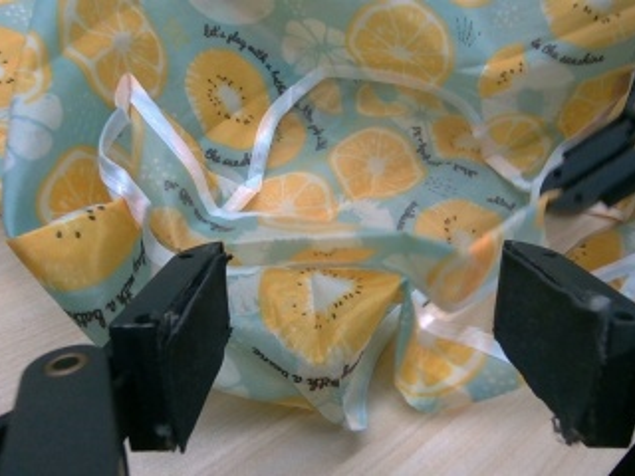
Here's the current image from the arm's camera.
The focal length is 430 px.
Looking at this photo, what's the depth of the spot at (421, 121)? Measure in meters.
0.236
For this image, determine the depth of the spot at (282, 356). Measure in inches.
5.3
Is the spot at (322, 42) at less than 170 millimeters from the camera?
No
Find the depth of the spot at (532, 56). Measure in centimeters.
19.2
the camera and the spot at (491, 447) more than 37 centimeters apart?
No
